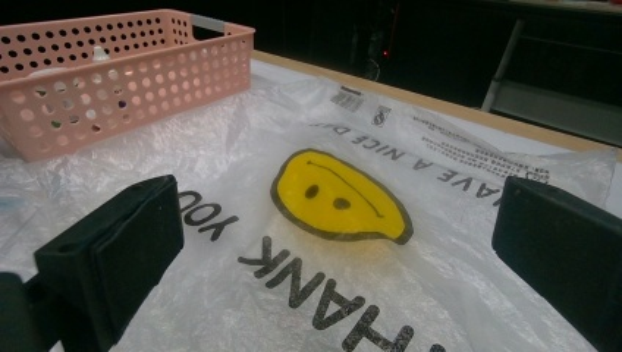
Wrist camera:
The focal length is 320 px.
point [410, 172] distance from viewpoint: 28 centimeters
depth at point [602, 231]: 6 centimeters
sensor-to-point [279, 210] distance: 24 centimeters
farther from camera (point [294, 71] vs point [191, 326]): point [294, 71]
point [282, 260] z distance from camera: 21 centimeters
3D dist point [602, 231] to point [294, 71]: 52 centimeters
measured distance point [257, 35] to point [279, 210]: 131 centimeters
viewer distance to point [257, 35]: 137 centimeters
